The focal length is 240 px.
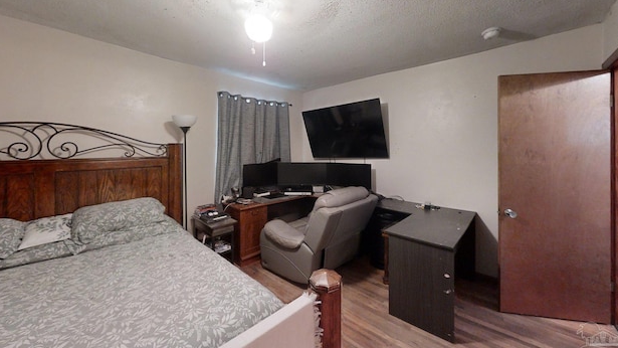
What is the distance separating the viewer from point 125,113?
8.07 feet

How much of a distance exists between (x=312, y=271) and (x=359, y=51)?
224 cm

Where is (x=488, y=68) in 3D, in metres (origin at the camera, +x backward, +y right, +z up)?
(-2.42, 1.81, 1.06)

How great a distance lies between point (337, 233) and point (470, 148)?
66.4 inches

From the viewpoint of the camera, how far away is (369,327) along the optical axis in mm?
1889

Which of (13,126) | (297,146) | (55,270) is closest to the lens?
(55,270)

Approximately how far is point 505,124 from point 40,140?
3.87 metres

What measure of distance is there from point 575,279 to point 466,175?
1145mm

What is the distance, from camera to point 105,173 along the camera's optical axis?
7.49 feet

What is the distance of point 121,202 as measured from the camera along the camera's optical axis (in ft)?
7.23

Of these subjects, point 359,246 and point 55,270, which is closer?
point 55,270

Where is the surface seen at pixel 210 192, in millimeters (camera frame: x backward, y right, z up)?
(-3123, -1259, -238)

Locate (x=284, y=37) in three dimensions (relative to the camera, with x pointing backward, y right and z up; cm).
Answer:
(-216, -21, 121)

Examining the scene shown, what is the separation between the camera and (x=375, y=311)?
2.07 metres

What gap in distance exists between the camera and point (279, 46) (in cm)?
235

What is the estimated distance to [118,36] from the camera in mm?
2202

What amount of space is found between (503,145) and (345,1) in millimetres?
1695

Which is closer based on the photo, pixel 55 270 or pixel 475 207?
pixel 55 270

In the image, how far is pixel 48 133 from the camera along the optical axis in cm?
209

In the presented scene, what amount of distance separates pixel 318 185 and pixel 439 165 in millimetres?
1618

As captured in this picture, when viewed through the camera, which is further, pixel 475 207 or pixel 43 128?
pixel 475 207

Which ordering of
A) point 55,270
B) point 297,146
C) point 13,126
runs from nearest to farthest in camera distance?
point 55,270, point 13,126, point 297,146

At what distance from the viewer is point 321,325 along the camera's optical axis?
1.08 meters
